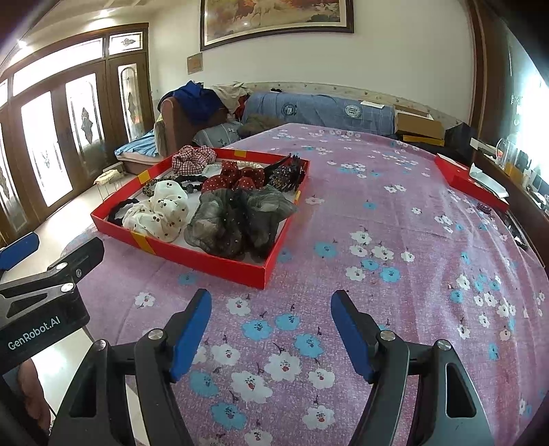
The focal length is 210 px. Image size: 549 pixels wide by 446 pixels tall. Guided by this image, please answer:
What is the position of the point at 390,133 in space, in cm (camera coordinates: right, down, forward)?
(93.0, -79.7, 130.0)

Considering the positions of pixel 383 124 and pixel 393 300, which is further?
pixel 383 124

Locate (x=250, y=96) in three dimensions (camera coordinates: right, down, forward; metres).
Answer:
(-0.212, -1.468, 1.844)

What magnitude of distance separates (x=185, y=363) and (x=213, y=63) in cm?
300.4

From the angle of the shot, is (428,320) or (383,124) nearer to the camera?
(428,320)

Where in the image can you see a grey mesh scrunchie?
[237,220]

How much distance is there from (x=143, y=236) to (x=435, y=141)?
158.2cm

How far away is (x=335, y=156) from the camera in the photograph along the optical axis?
1.533 feet

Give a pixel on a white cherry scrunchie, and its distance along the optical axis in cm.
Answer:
(161, 211), 20.8 cm

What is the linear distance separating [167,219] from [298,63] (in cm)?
220.6

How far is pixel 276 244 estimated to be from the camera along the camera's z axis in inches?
7.34

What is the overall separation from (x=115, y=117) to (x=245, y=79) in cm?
220.1

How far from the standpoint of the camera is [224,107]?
70.43 inches

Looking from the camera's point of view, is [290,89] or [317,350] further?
[290,89]

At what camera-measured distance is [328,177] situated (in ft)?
1.215

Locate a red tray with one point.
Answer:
[206, 261]

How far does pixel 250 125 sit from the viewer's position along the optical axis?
68.47 inches

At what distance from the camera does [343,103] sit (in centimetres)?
144.4

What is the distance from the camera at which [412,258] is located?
211 mm

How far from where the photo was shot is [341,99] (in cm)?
146.8
